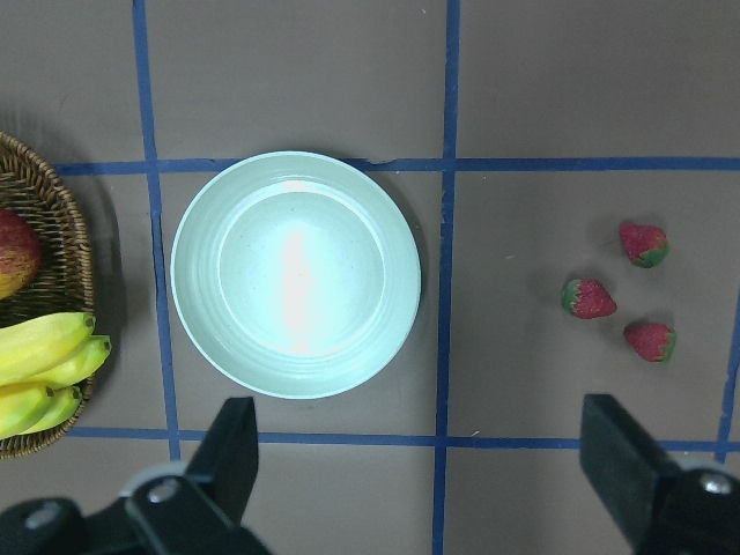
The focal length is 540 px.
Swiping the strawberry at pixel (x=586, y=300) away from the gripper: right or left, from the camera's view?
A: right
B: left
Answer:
A: right
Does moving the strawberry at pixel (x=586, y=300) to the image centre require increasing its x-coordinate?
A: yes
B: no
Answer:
B: no
